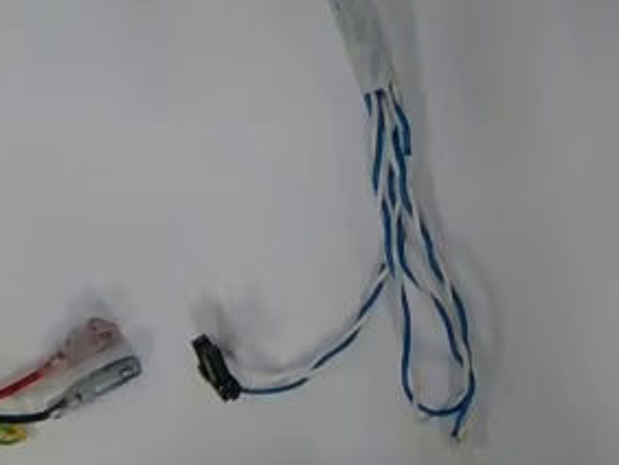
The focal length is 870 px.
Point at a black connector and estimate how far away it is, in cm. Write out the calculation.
Position in the image: (209, 358)
Opposite edges: (198, 336), (230, 399)
Size in the image = √((230 − 198)² + (399 − 336)²) = 71 px
Actual size ≈ 1.5 cm
Distance = focal length × actual size / size in the image = 870 × 1.5 / 71 = 18.4 cm
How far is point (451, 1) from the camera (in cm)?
14.5
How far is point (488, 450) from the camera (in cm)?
17.4
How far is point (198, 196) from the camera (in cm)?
16.8
